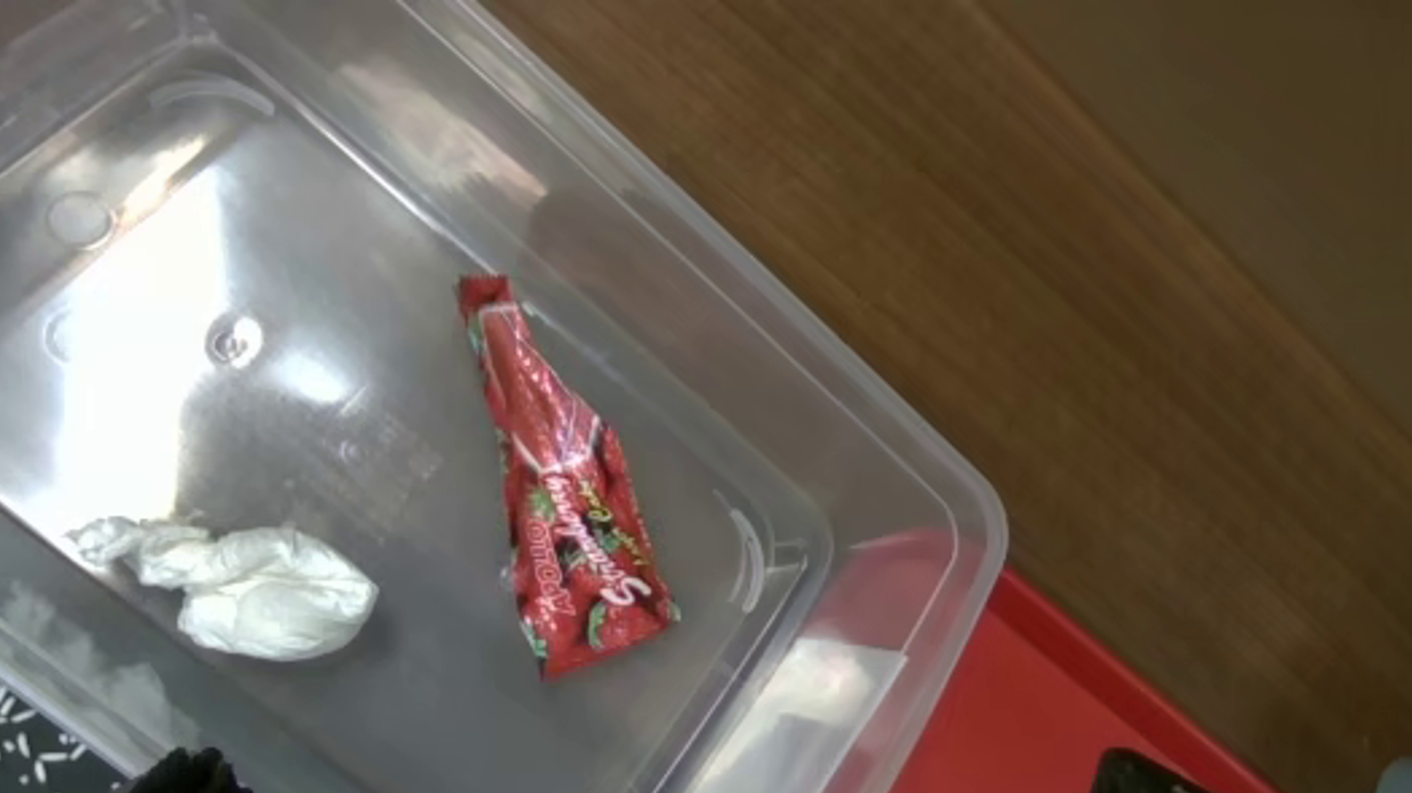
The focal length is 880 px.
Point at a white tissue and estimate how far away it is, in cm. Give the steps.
Position in the image: (275, 592)
Edges: (218, 648), (224, 538)
Apparent size = sqrt((224 - 218)^2 + (648 - 538)^2) = 110 px
Actual size ≈ 3.1 cm
Distance = focal length * actual size / apparent size = 880 * 3.1 / 110 = 24.8 cm
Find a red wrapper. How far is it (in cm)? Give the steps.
Position in the image: (587, 579)
Edges: (482, 278), (612, 654)
Apparent size = sqrt((612 - 482)^2 + (654 - 278)^2) = 398 px
Actual size ≈ 13.4 cm
Distance = focal length * actual size / apparent size = 880 * 13.4 / 398 = 29.6 cm
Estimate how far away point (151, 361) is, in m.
0.276
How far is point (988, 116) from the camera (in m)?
0.413
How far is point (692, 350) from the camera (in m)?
0.306
